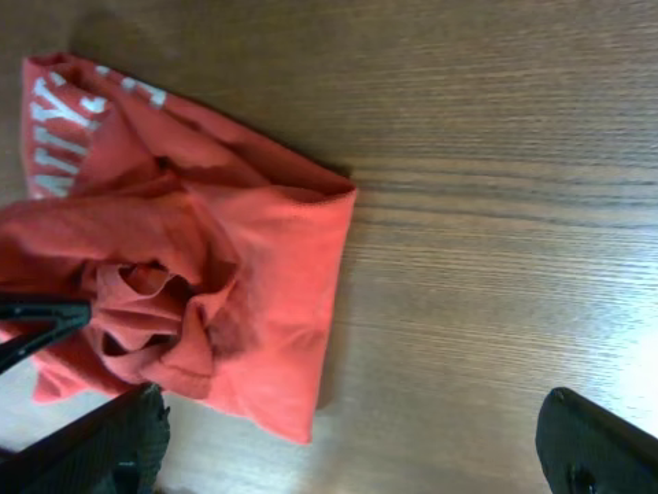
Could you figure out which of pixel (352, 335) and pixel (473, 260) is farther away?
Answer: Pixel (352, 335), it's more distant.
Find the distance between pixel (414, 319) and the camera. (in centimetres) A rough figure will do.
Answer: It's roughly 26 cm from the lens.
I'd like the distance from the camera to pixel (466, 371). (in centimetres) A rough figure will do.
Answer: Its depth is about 26 cm.
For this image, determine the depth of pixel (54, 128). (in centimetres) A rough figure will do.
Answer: 28 cm from the camera.
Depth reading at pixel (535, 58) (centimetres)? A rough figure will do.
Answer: Its depth is about 18 cm.
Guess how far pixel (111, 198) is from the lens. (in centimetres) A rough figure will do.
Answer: It's 24 cm away.
